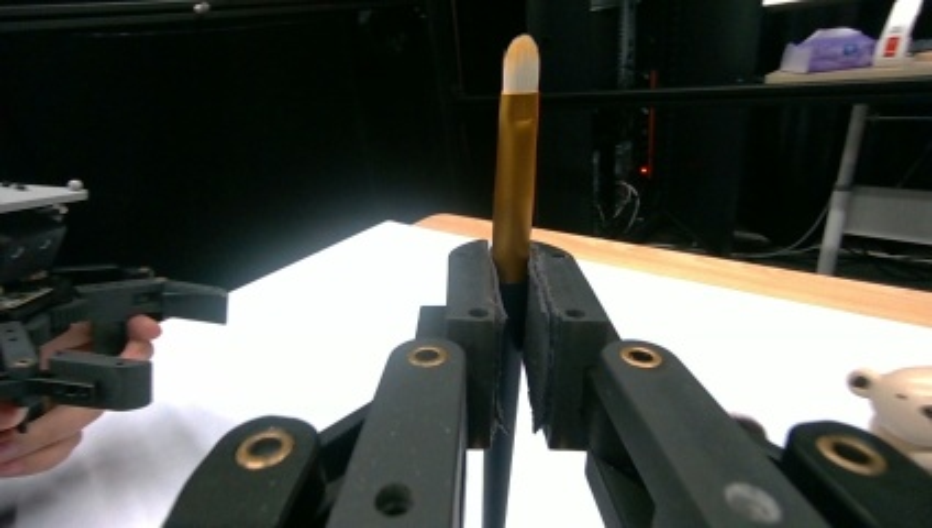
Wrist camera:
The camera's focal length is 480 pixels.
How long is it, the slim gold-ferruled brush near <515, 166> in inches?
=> 1.9
